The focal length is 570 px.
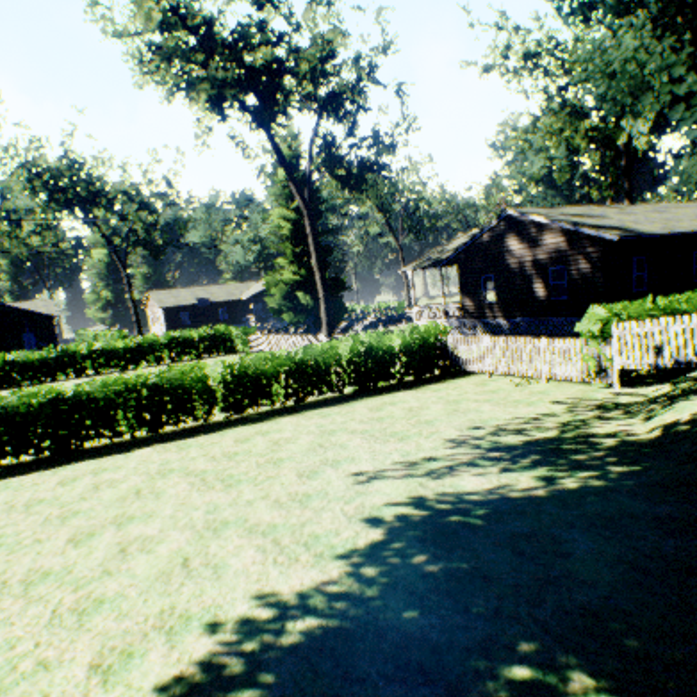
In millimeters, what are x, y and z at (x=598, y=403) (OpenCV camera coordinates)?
(6191, 1379, 13831)

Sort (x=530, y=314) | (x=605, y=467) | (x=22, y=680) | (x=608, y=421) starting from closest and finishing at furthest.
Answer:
1. (x=22, y=680)
2. (x=605, y=467)
3. (x=608, y=421)
4. (x=530, y=314)

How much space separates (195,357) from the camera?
140 ft

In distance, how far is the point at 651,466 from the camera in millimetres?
9107

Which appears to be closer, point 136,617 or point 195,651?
point 195,651

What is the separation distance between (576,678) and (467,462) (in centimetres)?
603

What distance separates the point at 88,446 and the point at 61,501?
5.15 metres

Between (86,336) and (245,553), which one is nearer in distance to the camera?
(245,553)

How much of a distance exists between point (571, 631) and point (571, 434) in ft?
22.7

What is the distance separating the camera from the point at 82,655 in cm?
583

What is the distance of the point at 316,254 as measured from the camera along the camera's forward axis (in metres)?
32.9

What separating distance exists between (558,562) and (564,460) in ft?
12.5

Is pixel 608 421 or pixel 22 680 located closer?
pixel 22 680

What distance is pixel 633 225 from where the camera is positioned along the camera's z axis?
27.0 metres

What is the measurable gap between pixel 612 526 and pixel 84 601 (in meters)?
6.73

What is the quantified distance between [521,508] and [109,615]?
5.56 meters

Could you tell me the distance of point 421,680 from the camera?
4763 mm

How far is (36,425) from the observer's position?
1482 centimetres

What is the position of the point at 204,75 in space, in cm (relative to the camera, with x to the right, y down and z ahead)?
(-800, -1517, 3313)

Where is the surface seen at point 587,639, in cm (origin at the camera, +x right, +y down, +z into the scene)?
(219, 266, 501)

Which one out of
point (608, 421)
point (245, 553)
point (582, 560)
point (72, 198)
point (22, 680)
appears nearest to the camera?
point (22, 680)

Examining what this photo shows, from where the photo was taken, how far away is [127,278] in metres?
57.9

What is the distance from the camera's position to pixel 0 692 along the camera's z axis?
539 centimetres
